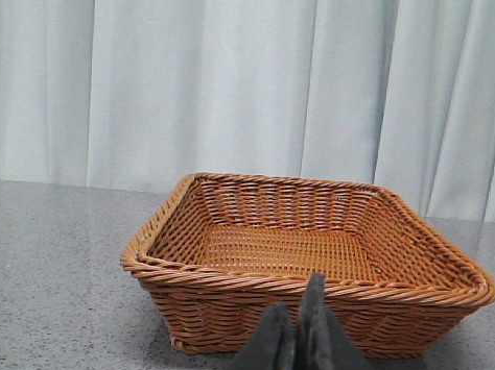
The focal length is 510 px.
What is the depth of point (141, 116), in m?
0.751
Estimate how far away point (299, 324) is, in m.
0.117
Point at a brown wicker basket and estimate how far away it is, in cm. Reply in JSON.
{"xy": [313, 261], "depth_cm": 51.2}
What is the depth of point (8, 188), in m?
0.722
